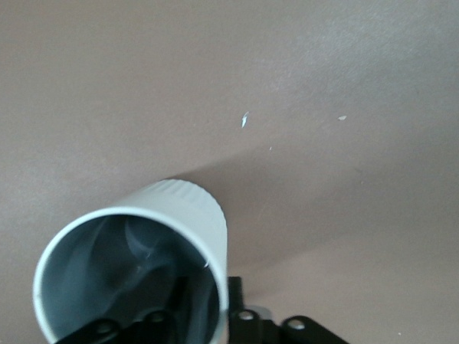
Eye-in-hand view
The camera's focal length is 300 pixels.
Which way should I jog the tool to line it up with the cup near (114, 264), left or right?
Answer: left
In the eye-in-hand camera, how far vertically is the cup near (114, 264) from the gripper's approach line (inches)?
Answer: 0.4 inches up
The cup near (114, 264) is how far from the camera (inches)?
Answer: about 7.1 inches
